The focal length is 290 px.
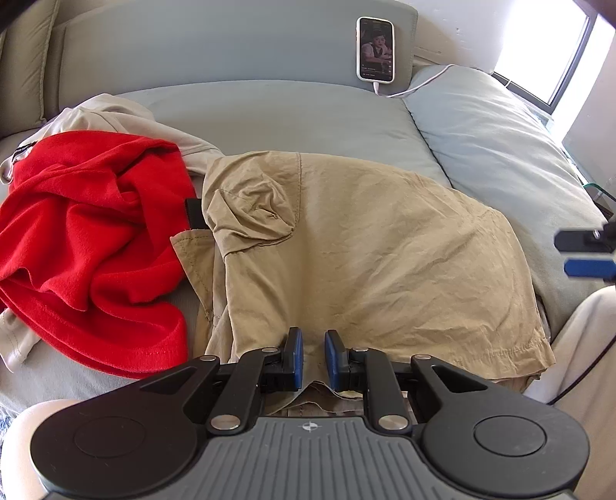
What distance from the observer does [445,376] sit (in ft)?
0.274

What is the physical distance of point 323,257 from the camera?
17.2 centimetres

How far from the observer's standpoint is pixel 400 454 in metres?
0.048

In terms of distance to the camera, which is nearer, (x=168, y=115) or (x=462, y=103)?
(x=168, y=115)

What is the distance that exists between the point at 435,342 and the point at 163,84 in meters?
0.678

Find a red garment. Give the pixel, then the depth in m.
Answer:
[84,231], 0.142 m

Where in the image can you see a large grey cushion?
[501,154]

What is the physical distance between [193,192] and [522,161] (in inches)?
17.86

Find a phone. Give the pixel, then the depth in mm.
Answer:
(375, 50), 471 mm

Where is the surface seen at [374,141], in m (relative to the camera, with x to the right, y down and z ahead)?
(0.092, -0.188, 0.385)

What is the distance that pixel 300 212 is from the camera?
0.179 metres

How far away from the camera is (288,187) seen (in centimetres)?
18.5

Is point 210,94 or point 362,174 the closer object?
point 362,174

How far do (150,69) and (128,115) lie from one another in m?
0.395

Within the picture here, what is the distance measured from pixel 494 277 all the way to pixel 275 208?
16.0cm

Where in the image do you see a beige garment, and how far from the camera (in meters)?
(127, 115), 0.217 meters

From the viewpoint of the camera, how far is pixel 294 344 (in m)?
0.118

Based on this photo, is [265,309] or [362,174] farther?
[362,174]

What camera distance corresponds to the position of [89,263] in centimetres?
13.1

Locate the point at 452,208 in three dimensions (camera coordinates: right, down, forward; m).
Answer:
(0.110, -0.048, 0.202)

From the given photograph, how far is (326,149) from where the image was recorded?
0.349 meters
